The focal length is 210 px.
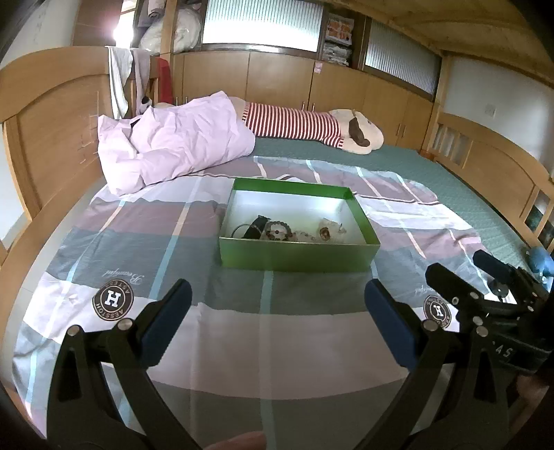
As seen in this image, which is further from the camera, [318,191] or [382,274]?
[318,191]

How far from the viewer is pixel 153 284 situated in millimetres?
300

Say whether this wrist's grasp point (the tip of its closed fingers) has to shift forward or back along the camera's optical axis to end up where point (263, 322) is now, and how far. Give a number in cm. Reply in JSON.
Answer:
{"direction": "forward", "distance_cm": 15.2}

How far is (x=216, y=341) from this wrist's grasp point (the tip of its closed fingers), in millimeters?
193

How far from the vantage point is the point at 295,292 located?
0.333 m

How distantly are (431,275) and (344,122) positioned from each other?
1080 millimetres

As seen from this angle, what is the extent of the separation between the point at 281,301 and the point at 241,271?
8.6cm

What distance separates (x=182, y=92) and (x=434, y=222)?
4.527 feet

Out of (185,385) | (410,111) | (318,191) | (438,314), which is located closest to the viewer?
(185,385)

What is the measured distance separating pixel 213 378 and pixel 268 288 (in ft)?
0.561

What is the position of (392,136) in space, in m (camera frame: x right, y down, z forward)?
(0.863, -0.626, 1.333)

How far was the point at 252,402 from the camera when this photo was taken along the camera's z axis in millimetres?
186

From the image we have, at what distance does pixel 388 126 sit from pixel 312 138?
723mm

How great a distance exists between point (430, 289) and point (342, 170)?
536mm

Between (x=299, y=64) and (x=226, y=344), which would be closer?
(x=226, y=344)

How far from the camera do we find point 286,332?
0.274 metres

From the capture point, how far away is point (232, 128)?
0.681 meters

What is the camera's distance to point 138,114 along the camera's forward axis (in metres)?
0.659

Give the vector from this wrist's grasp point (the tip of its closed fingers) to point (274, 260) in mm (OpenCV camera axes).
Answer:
(-5, 32, 216)

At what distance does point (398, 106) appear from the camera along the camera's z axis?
119.2cm

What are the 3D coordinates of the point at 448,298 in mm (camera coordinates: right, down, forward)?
(113, 52, 99)

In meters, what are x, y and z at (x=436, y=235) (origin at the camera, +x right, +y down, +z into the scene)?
(0.472, 0.047, 0.499)

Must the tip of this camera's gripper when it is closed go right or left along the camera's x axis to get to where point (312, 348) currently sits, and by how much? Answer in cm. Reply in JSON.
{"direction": "right", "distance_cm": 5.0}

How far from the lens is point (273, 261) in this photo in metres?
0.348

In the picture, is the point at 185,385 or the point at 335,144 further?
the point at 335,144

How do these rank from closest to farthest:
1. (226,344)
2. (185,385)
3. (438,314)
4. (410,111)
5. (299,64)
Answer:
1. (185,385)
2. (226,344)
3. (438,314)
4. (299,64)
5. (410,111)

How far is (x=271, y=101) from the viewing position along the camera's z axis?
1121mm
